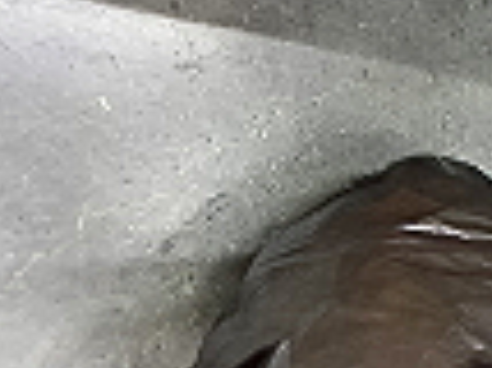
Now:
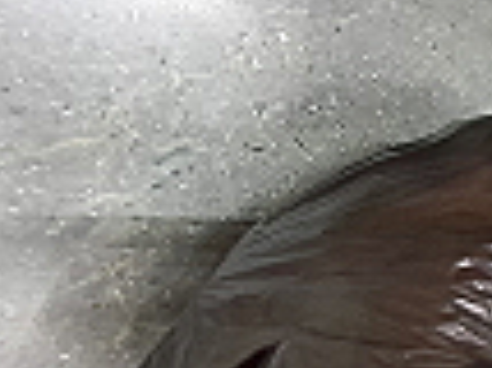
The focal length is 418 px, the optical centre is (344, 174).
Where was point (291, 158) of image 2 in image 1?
[292, 192]
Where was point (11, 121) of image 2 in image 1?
[124, 186]
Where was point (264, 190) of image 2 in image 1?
[276, 214]
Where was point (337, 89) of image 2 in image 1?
[318, 143]
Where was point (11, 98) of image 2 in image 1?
[123, 173]
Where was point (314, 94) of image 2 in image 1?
[304, 148]
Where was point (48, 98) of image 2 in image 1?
[143, 171]
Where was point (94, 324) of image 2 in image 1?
[175, 310]
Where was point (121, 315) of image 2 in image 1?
[191, 303]
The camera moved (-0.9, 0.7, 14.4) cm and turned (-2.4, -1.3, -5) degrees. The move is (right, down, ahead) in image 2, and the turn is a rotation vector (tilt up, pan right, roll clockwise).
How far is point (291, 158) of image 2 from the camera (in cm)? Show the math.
In image 1: (292, 192)
Lens distortion: small
Without the rotation = (292, 192) rotated by (2.4, 1.3, 5) degrees = (301, 170)
Disparity in y = 170 − 158 = 12 px
Pixels from centre = 170 − 174 = -4 px
Depth = (focal length × move down − pixels from centre × move ahead) / disparity = (418 × 0.7 − (-4) × 14.4) / 12 = (292.6 − (-57.6)) / 12 = 350.2 / 12 = 29.2 cm
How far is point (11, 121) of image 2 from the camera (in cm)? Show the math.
In image 1: (124, 186)
Lens distortion: small
Without the rotation = (124, 186) rotated by (2.4, 1.3, 5) degrees = (136, 150)
Disparity in x = 136 − 11 = 125 px
Pixels from centre = 136 − 344 = -208 px
Depth = (focal length × move right − pixels from centre × move ahead) / disparity = (418 × (-0.9) − (-208) × 14.4) / 125 = (-376.2 − (-2995.2)) / 125 = 2619 / 125 = 21.0 cm
